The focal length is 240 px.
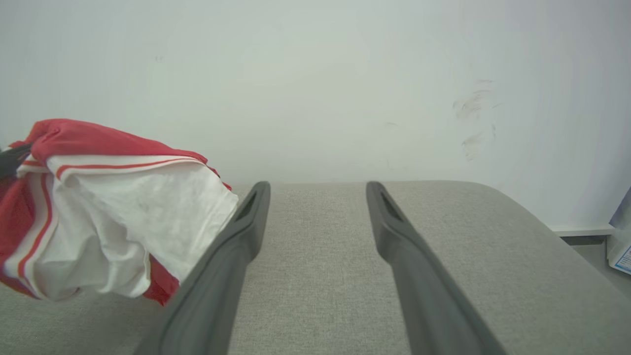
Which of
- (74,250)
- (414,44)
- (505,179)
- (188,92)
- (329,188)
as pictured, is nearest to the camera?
(74,250)

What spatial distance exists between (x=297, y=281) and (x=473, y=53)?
1.983 feet

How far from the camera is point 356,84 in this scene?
568mm

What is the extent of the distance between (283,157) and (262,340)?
1.599ft

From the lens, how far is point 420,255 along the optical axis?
0.231 ft

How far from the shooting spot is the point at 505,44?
0.516 metres

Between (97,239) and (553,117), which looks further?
(553,117)

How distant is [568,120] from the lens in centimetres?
58.1

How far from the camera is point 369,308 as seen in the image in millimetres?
241

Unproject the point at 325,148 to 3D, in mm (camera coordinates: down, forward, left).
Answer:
(-70, 643, -30)

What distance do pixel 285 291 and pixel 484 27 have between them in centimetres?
65.1

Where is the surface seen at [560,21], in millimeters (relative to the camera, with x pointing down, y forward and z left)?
(-338, 489, -542)

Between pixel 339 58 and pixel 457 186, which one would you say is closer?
pixel 457 186

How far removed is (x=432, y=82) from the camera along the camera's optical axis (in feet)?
1.832

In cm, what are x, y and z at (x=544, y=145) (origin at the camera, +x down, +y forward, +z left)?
(-7.8, 61.2, -61.1)

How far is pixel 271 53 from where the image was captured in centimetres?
54.7

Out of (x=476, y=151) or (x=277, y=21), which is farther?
(x=476, y=151)

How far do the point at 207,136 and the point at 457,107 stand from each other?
0.644 m

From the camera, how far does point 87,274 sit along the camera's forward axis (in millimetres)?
173

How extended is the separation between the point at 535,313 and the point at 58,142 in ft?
1.437

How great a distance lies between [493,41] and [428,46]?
14.5 cm

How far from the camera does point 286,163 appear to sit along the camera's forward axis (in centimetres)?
66.8

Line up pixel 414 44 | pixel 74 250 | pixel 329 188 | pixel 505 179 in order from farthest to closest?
pixel 505 179, pixel 414 44, pixel 329 188, pixel 74 250
